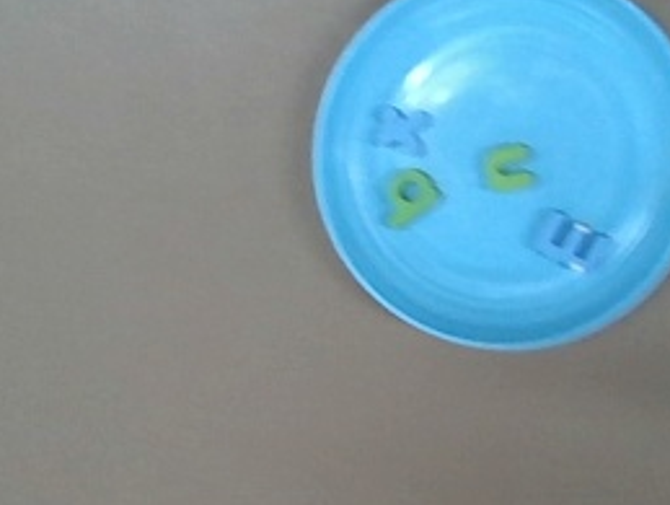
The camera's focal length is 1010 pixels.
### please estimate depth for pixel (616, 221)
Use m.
Depth: 0.533 metres.

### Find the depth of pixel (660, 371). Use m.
Pixel (660, 371) sits about 0.550 metres away.

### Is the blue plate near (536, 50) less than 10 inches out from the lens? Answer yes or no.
no

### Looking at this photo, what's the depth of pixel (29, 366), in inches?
The camera is 23.6 inches from pixel (29, 366).

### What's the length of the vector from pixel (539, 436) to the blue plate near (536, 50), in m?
It comes to 0.214 metres.

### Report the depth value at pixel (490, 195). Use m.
I'd estimate 0.542 metres.

